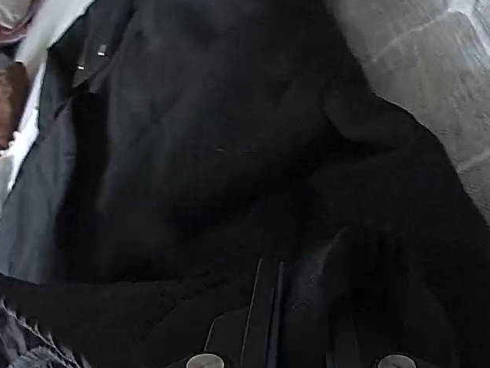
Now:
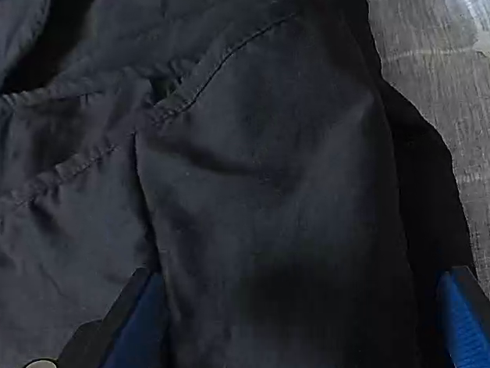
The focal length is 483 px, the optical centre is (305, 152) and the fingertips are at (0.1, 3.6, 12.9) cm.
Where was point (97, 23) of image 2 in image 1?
[117, 135]
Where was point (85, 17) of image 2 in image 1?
[108, 131]
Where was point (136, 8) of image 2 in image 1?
[134, 112]
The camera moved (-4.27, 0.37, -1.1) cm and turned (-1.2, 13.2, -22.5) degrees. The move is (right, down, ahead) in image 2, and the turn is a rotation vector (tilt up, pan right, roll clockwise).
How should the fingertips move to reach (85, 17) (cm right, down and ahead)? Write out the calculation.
Match in image 1: (108, 131)
Lens distortion: too large to triangulate
Depth by eye ≈ 28.3 cm
Right of the camera ≈ -14.3 cm
Down from the camera ≈ -8.8 cm
Offset = (right, down, depth) - fingertips = (-14.3, -8.8, 28.3) - (0.1, 3.6, 12.9) = (-14.4, -12.4, 15.4) cm
Would closing now pinch that exact spot? no
